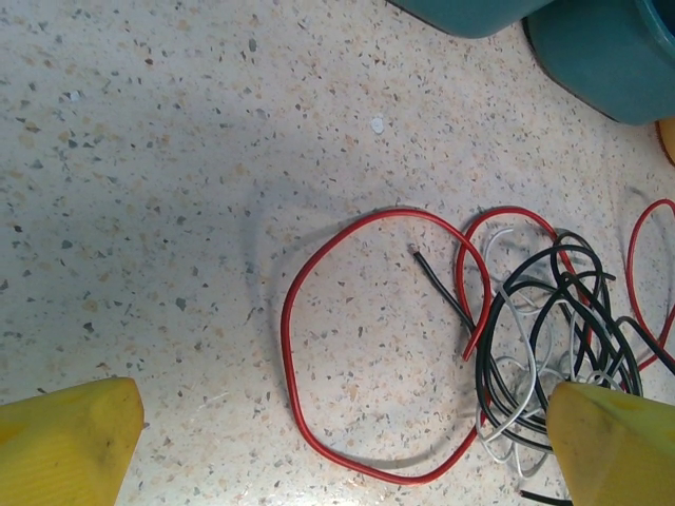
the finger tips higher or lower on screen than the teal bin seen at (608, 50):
lower
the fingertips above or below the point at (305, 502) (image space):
above
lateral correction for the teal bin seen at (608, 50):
144 mm to the right
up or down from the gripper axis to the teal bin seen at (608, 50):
up
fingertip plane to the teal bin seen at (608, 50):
185 mm
